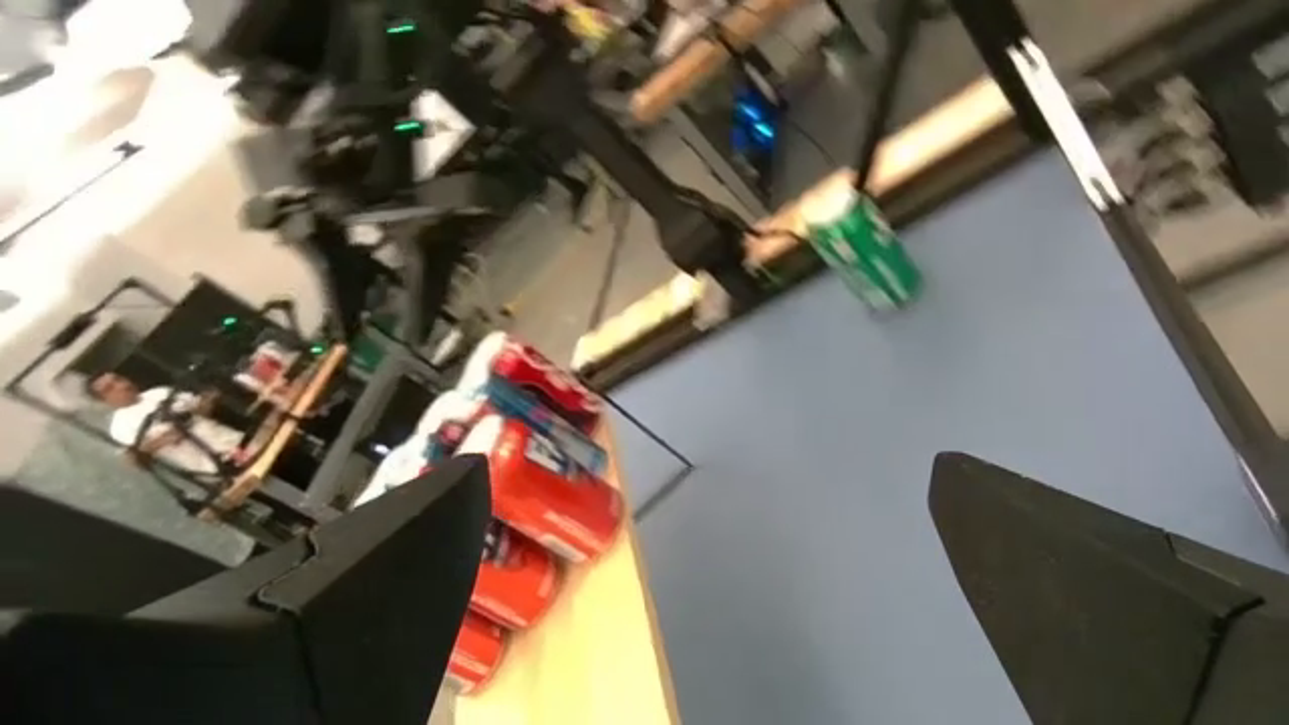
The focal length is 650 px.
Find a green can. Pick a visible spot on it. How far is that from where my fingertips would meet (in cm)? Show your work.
Where the fingertips would meet: pixel (712, 483), depth: about 11.0 cm
Green can: pixel (856, 244), depth: about 65.7 cm
Ahead = object depth - fingertip depth = 65.7 - 11.0 = 54.7 cm
Right of the fingertips: about 19.7 cm
Down from the fingertips: about -14.5 cm
Straight-line distance = sqrt(ahead^2 + right^2 + down^2) = sqrt(54.7^2 + 19.7^2 + (-14.5)^2) = 59.9 cm
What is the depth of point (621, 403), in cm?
96.6
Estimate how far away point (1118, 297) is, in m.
0.524
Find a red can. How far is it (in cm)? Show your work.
Pixel: (556, 504)
Edge pixels: (467, 436), (608, 543)
Size in the image = sqrt((608 - 467)^2 + (543 - 436)^2) = 177 px
Physical size: about 13.8 cm
Distance from the camera = focal length * physical size / size in the image = 650 * 13.8 / 177 = 50.7 cm
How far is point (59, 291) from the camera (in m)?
3.377
